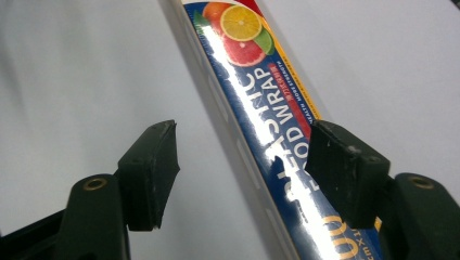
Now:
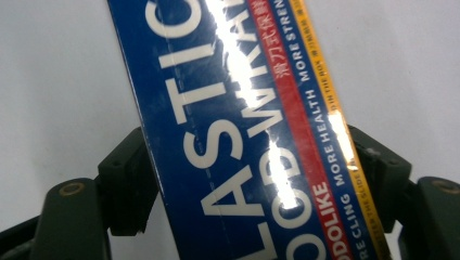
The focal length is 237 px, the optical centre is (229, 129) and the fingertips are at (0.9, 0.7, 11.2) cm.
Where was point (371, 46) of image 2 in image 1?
[340, 79]
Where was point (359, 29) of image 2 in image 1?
[331, 70]
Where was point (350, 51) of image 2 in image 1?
[328, 83]
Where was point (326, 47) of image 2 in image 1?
[313, 82]
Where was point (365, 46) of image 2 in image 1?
[336, 79]
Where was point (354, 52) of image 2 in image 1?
[330, 83]
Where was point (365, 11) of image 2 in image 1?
[333, 60]
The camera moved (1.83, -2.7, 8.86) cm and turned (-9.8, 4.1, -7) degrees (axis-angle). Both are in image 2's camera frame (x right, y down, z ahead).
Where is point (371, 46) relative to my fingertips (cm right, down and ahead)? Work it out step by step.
Match in image 1: (340, 79)
Lens distortion: small
With the camera's turn undone = (340, 79) rotated by (9.8, -4.1, 7) degrees = (332, 51)
Disparity in x = 332 - 371 = -39 px
Pixels from centre = 332 - 229 = 103 px
Depth = (focal length * move right - pixels from centre * move ahead) / disparity = (237 * 1.83 - 103 * 8.86) / (-39) = (433.71 - 912.58) / (-39) = -478.87 / (-39) = 12.3 cm
Right of the camera: about 7.5 cm
Down from the camera: about -4.4 cm
From the fingertips = (right, down, depth) - fingertips = (7.5, -4.4, 12.3) - (0.9, 0.7, 11.2) = (6.6, -5.1, 1.1) cm
Is that point where the fingertips would close? no
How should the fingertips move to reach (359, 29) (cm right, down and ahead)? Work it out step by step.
Match in image 1: (331, 70)
Lens distortion: small
With the camera's turn undone = (331, 70) rotated by (9.8, -4.1, 7) degrees = (325, 40)
Disparity in x = 325 - 359 = -34 px
Pixels from centre = 325 - 229 = 96 px
Depth = (focal length * move right - pixels from centre * move ahead) / disparity = (237 * 1.83 - 96 * 8.86) / (-34) = (433.71 - 850.56) / (-34) = -416.85 / (-34) = 12.3 cm
Right of the camera = (x - centre x) * depth / focal length = (359 - 229) * 12.3 / 237 = 6.7 cm
Down from the camera = (y - centre y) * depth / focal length = (29 - 129) * 12.3 / 237 = -5.2 cm
From the fingertips = (right, down, depth) - fingertips = (6.7, -5.2, 12.3) - (0.9, 0.7, 11.2) = (5.8, -5.9, 1.1) cm
Is that point where the fingertips would close? no
